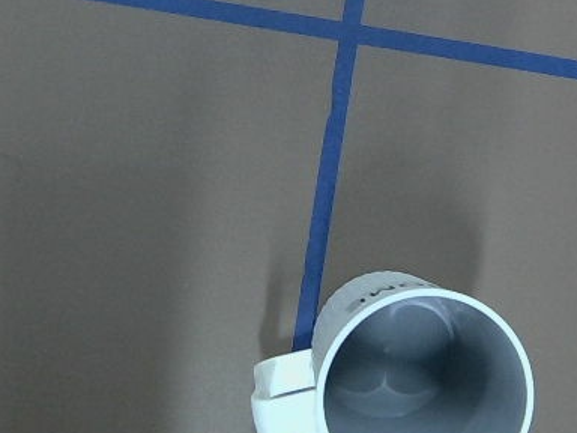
**Question:** Need depth of pixel (161, 239) from the camera.
(1) 70.5cm
(2) 35.5cm
**Answer:** 2

**Question:** What is the direct line distance between pixel (214, 372) and pixel (39, 223)?
(1) 16.7cm
(2) 11.4cm
(3) 24.2cm
**Answer:** 2

**Question:** Depth of pixel (214, 372) from the viewer?
(1) 25.0cm
(2) 35.8cm
**Answer:** 2

**Question:** Range to pixel (184, 323)?
(1) 35.6cm
(2) 71.8cm
(3) 17.7cm
(4) 8.8cm
**Answer:** 1

**Question:** If I'm looking through this camera, how far away is pixel (323, 167)?
(1) 64.5cm
(2) 19.5cm
(3) 35.5cm
**Answer:** 3

**Question:** Check: pixel (39, 223) nearer than 15cm to camera?
(1) No
(2) Yes
**Answer:** 1

